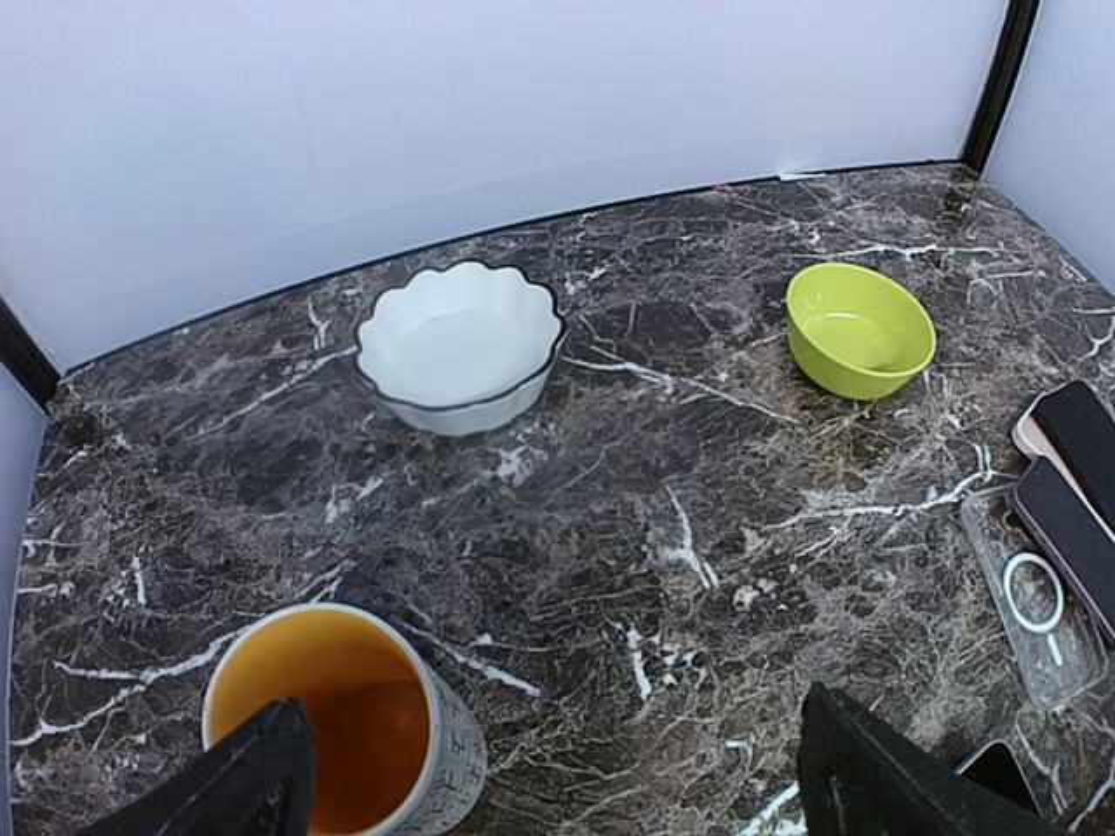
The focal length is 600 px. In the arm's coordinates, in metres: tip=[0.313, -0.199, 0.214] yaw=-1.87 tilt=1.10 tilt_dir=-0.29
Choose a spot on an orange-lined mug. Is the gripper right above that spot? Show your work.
Orange-lined mug: at (396, 739)
Where the gripper would land: (562, 797)
Gap right in the image ≈ -0.081 m
Gap up in the image ≈ 0.026 m
Image right, in the arm's axes = (cos(yaw), sin(yaw)) = (cos(-1.87), sin(-1.87)) = (-0.295, -0.956)
Image up, in the arm's axes = (-sin(yaw), cos(yaw)) = (0.956, -0.295)
Move = gap right × image right + gap up × image up = -0.081 × (-0.295, -0.956) + 0.026 × (0.956, -0.295) = (0.049, 0.070) m
Goal = tip + move = (0.313, -0.199) + (0.049, 0.070) = (0.362, -0.129) m
Distance to move = √(0.049² + 0.070²) = 0.085 m
Lined up (within 0.02 m)? 0.085 ≥ 0.02, so no
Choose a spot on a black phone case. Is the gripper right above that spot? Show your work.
Black phone case: at (1054, 526)
Where the gripper would land: (562, 797)
Gap right in the image ≈ 0.329 m
Gap up in the image ≈ 0.109 m
Image right, in the arm's axes = (cos(yaw), sin(yaw)) = (cos(-1.87), sin(-1.87)) = (-0.295, -0.956)
Image up, in the arm's axes = (-sin(yaw), cos(yaw)) = (0.956, -0.295)
Move = gap right × image right + gap up × image up = 0.329 × (-0.295, -0.956) + 0.109 × (0.956, -0.295) = (0.007, -0.347) m
Goal = tip + move = (0.313, -0.199) + (0.007, -0.347) = (0.320, -0.546) m
Distance to move = √(0.007² + (-0.347)²) = 0.347 m
Lined up (within 0.02 m)? 0.347 ≥ 0.02, so no
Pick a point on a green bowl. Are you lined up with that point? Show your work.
Green bowl: at (861, 335)
Where the gripper would land: (562, 797)
Gap right in the image ≈ 0.234 m
Gap up in the image ≈ 0.287 m
Image right, in the arm's axes = (cos(yaw), sin(yaw)) = (cos(-1.87), sin(-1.87)) = (-0.295, -0.956)
Image up, in the arm's axes = (-sin(yaw), cos(yaw)) = (0.956, -0.295)
Move = gap right × image right + gap up × image up = 0.234 × (-0.295, -0.956) + 0.287 × (0.956, -0.295) = (0.205, -0.308) m
Goal = tip + move = (0.313, -0.199) + (0.205, -0.308) = (0.518, -0.507) m
Distance to move = √(0.205² + (-0.308)²) = 0.370 m
Lined up (within 0.02 m)? 0.370 ≥ 0.02, so no
